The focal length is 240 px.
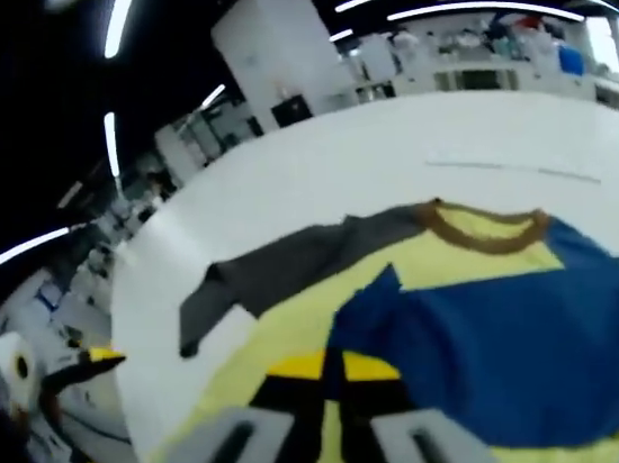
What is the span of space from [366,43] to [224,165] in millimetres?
1640

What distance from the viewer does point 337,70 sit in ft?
6.179

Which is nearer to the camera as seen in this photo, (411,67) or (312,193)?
(312,193)

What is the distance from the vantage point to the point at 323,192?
386 millimetres

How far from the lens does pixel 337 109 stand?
227.5 cm

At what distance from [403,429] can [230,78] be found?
308.4 cm

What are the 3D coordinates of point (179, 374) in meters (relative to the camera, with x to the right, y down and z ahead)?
(-0.157, 0.166, 0.210)

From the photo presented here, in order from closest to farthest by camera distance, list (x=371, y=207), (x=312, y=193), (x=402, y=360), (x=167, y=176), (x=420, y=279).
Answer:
(x=402, y=360) → (x=420, y=279) → (x=371, y=207) → (x=312, y=193) → (x=167, y=176)

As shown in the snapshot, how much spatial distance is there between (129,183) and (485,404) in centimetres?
554.0

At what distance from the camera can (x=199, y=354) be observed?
0.224 metres

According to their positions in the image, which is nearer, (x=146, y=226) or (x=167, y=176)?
(x=146, y=226)

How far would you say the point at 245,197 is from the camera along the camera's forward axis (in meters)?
0.552

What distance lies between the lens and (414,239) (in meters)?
0.213

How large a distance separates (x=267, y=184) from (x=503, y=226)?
1.610 ft

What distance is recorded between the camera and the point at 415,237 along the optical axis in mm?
214

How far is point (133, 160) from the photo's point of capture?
3.838 metres

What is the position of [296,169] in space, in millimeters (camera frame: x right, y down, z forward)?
(-32, -148, 547)

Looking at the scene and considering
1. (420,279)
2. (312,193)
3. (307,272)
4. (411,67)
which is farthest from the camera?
(411,67)

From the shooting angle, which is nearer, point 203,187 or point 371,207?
point 371,207

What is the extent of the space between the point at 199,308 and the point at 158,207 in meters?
1.343

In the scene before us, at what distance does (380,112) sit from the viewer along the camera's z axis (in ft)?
2.265

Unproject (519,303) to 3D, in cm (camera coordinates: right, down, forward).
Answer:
(15.0, 5.1, 11.3)

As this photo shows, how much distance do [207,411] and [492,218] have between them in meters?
0.334
